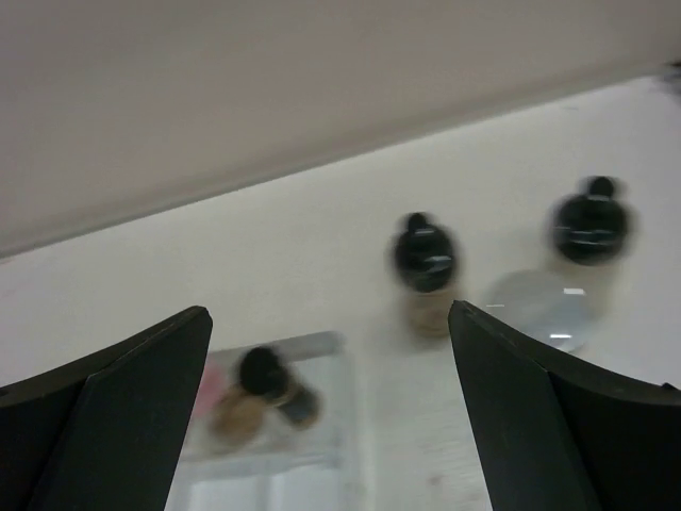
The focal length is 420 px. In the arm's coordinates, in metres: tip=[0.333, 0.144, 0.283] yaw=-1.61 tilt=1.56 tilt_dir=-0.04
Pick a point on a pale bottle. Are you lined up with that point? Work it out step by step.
Pale bottle: at (537, 309)
Spot straight below the gripper: (433, 475)
Gap right in the picture ≈ 0.090 m
Gap up in the picture ≈ 0.053 m
Picture right, in the arm's axes = (cos(yaw), sin(yaw)) = (cos(-1.61), sin(-1.61)) = (-0.039, -0.999)
Picture up, in the arm's axes = (-sin(yaw), cos(yaw)) = (0.999, -0.039)
Move = gap right * picture right + gap up * picture up = 0.090 * (-0.039, -0.999) + 0.053 * (0.999, -0.039) = (0.049, -0.092) m
New position = tip + move = (0.333, 0.144) + (0.049, -0.092) = (0.382, 0.052) m
Distance to move = sqrt(0.049^2 + (-0.092)^2) = 0.104 m
Lined up (within 0.02 m)? 0.104 >= 0.02, so no
